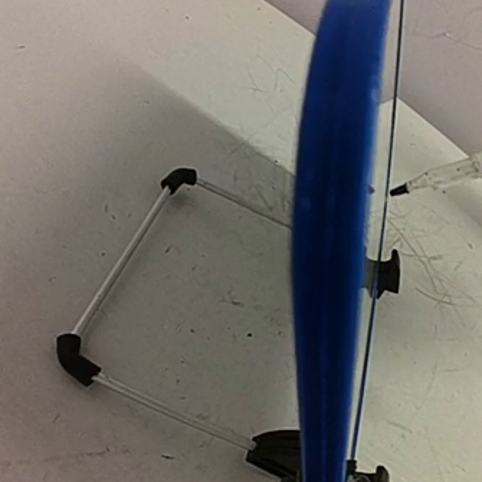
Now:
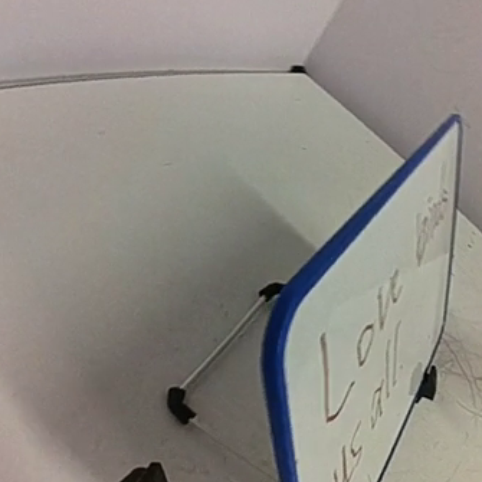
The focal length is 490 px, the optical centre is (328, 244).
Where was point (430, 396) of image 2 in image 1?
[394, 288]
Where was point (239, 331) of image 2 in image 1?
[134, 239]
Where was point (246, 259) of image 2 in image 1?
[132, 146]
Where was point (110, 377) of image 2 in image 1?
out of view
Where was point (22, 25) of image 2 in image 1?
out of view
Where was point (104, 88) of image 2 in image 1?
out of view
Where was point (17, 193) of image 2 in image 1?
out of view
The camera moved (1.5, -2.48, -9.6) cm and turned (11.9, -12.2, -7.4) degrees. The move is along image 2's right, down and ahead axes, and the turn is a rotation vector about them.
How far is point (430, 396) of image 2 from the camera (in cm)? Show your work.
Match in image 1: (394, 288)
Lens distortion: too large to triangulate
Depth ≈ 40.9 cm
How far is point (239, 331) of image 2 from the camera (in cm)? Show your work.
Match in image 1: (134, 239)
Lens distortion: too large to triangulate
Depth ≈ 37.3 cm
